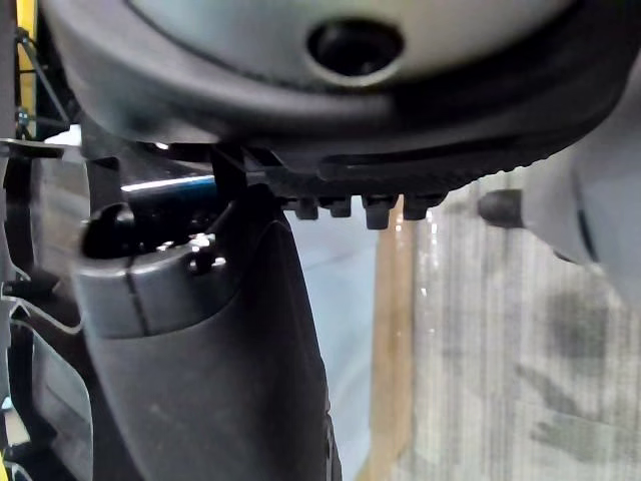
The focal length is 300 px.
A string stretched from point (x=249, y=387) to point (x=586, y=362) would measure 71.7 cm.
From where the picture was taken, point (x=586, y=362) is about 55.0 cm away.
The distance from the camera to point (x=381, y=54) is 4.6 cm.
Point (x=249, y=387) is at a depth of 6.3 cm.
Point (x=481, y=213) has a depth from the camera of 58.8 cm.
Measured from the camera, the closer of point (x=580, y=408) and point (x=296, y=88) is point (x=296, y=88).
The range from the camera to point (x=150, y=321) is 5.1 cm.
